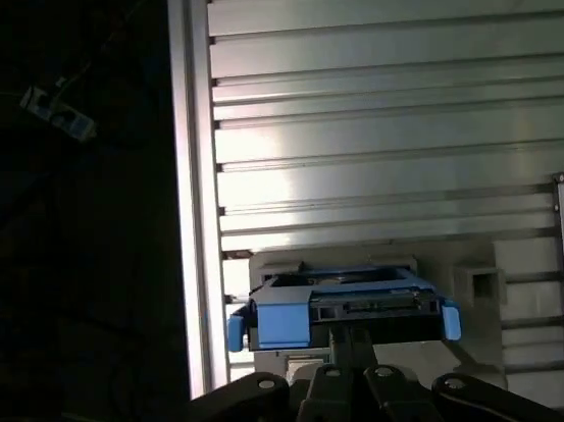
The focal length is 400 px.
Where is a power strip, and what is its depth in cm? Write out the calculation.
Pixel: (53, 111)
Opposite edges: (24, 94), (95, 135)
Apparent size = √((95 - 24)² + (135 - 94)²) = 82 px
Actual size ≈ 24.4 cm
Distance from the camera = focal length × actual size / apparent size = 400 × 24.4 / 82 = 119.0 cm
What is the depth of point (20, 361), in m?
1.18
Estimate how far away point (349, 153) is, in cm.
36.7
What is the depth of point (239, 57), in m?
0.37
